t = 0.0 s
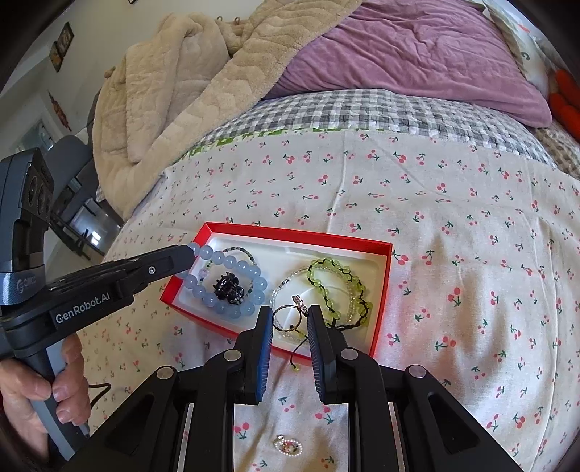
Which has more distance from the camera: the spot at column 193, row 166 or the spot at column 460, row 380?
The spot at column 193, row 166

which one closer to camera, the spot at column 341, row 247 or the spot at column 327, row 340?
The spot at column 327, row 340

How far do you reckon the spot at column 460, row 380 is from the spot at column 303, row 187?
27.2 centimetres

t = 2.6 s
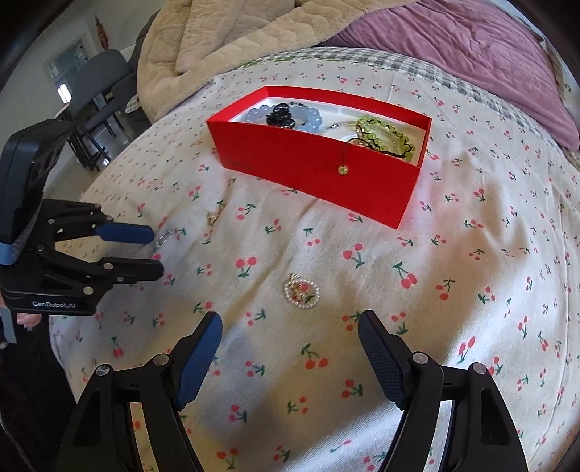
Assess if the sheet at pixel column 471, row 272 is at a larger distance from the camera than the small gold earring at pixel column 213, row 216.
No

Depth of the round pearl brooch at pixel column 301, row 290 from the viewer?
13.6 centimetres

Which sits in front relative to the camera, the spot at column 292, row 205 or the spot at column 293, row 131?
The spot at column 293, row 131

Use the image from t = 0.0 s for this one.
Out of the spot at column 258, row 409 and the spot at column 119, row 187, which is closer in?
The spot at column 258, row 409

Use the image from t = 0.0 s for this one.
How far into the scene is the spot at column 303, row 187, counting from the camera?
28.3 centimetres

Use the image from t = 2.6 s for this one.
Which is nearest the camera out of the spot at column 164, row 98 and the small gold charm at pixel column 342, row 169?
The small gold charm at pixel column 342, row 169

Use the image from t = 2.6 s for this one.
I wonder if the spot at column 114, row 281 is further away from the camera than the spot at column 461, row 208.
No

